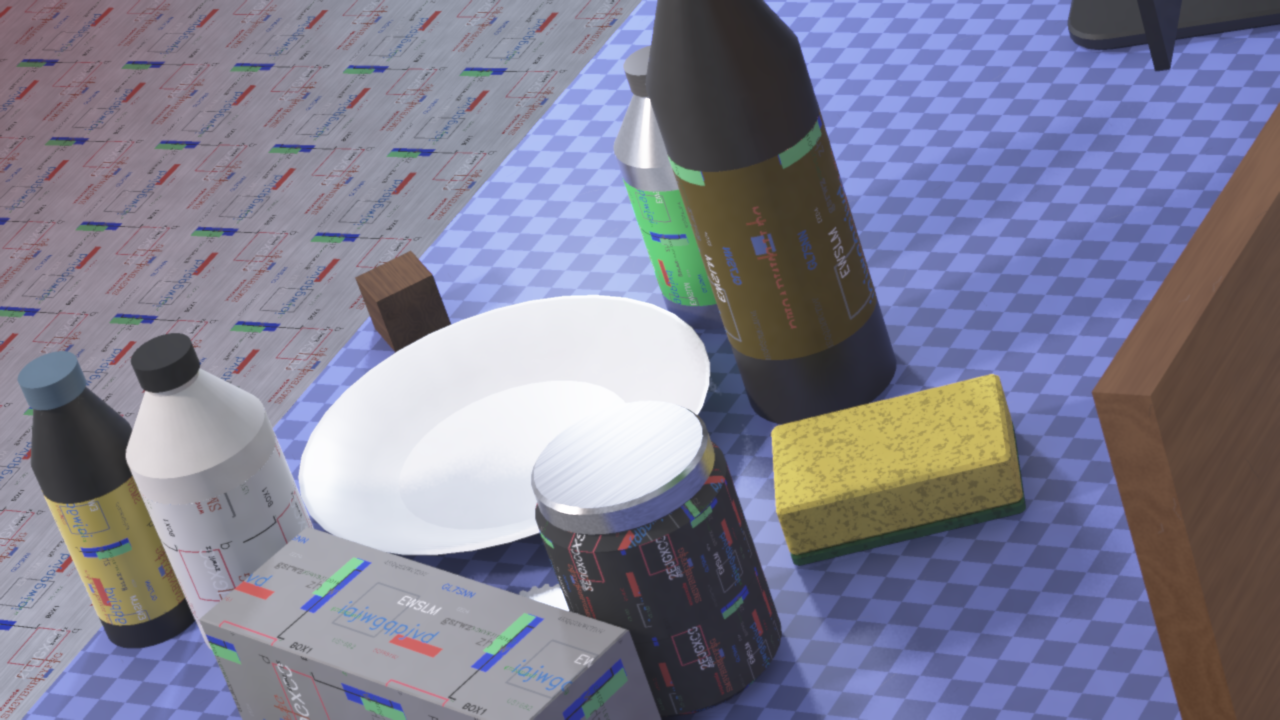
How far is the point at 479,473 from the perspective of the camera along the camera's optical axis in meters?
2.041

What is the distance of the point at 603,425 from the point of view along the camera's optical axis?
1.827 m

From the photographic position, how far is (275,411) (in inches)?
150.94

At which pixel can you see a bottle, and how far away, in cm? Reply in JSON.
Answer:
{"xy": [208, 473], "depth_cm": 191.3}

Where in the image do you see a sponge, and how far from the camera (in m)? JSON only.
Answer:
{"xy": [896, 470], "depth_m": 1.888}

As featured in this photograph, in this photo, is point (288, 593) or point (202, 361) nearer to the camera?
point (288, 593)

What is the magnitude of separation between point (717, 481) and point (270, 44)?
9.001ft

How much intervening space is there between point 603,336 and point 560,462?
0.287 meters

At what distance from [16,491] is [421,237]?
0.480m

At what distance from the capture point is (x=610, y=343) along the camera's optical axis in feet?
6.854

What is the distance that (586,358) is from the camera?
2092 mm

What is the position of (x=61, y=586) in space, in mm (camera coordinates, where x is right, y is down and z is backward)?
(-523, 205, -3689)

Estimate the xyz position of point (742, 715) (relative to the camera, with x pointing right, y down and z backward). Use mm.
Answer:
(46, 159, -1824)

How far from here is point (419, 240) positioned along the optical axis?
4.024 metres

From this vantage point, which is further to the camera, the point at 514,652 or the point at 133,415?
the point at 133,415

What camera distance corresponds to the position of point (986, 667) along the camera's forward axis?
1.803 m

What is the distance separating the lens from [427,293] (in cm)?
216.1

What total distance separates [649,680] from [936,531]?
0.541 ft

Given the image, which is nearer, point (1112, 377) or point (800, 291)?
point (1112, 377)
